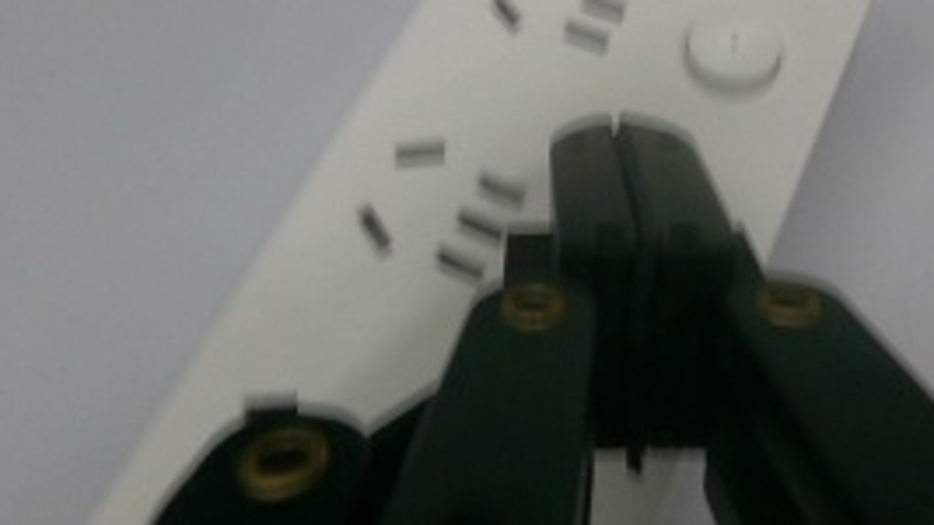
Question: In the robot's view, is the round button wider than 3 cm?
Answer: no

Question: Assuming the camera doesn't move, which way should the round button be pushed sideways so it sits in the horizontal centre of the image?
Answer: left

